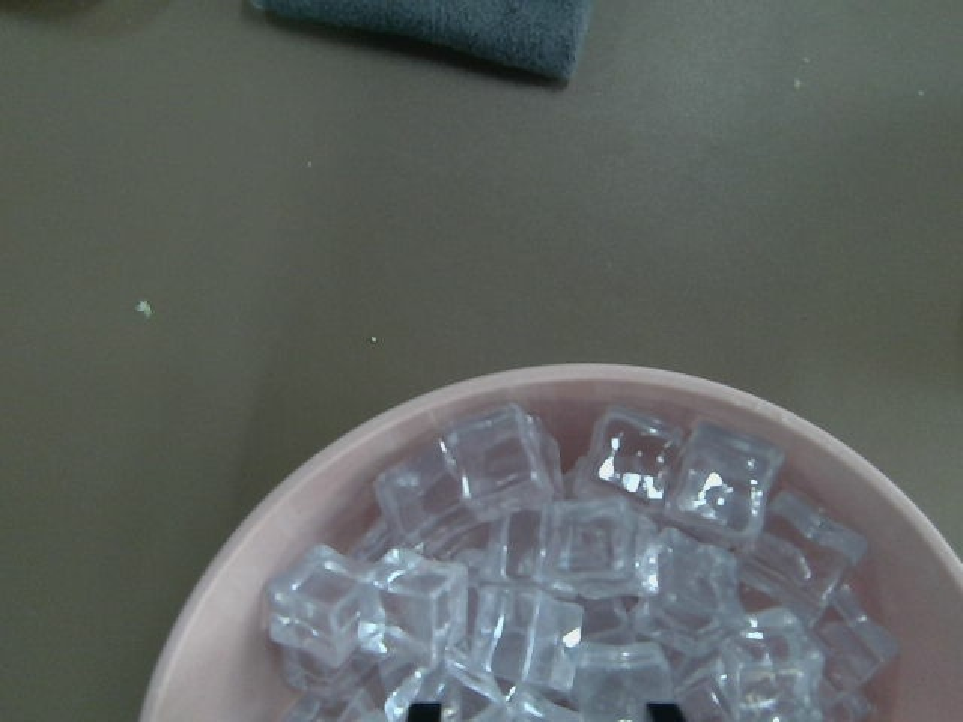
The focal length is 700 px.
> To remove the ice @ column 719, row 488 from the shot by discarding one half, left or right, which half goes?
right
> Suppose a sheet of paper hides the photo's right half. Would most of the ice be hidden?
yes
